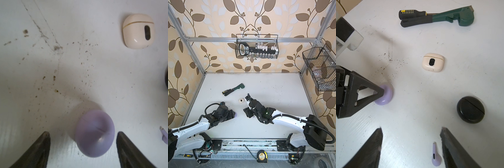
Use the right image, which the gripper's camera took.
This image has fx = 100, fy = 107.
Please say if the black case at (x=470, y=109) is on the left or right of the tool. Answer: right
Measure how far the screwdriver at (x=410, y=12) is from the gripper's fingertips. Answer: 13.4 in
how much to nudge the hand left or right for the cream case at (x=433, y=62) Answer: 2.2 in to the right
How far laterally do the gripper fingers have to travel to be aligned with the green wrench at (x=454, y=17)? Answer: 5.3 in to the right
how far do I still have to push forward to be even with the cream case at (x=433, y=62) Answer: 6.7 in
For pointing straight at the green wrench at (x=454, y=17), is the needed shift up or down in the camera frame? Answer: up
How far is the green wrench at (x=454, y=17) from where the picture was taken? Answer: 11.9 in
